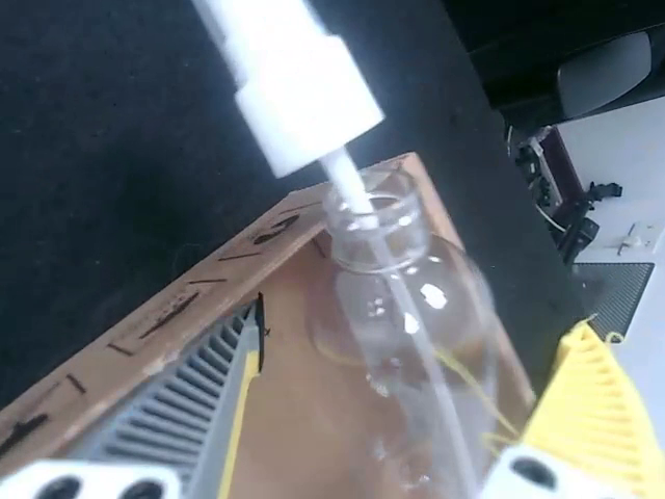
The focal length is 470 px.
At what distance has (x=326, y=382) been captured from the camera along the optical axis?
161mm

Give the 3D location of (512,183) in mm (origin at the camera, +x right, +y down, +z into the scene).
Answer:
(91, -28, 224)

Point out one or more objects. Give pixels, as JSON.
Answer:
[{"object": "cardboard box", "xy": [157, 323]}, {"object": "bottle", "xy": [391, 230]}]

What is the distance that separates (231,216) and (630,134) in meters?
1.419

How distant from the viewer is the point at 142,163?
0.429 feet

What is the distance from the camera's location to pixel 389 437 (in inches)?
6.78

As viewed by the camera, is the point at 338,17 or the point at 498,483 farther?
the point at 338,17

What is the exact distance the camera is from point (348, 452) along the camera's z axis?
6.50 inches

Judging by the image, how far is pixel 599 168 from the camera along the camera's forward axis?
1309mm

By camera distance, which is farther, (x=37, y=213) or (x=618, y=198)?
(x=618, y=198)

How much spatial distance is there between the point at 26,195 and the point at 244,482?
10.1 cm

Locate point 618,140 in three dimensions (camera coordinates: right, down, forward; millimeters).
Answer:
(802, -275, 1276)

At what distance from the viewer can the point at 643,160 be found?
3.974ft

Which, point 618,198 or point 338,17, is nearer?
point 338,17

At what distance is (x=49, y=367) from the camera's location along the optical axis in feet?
0.391

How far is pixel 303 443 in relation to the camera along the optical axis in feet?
0.512

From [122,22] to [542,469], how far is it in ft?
0.468

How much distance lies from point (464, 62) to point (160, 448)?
0.640ft
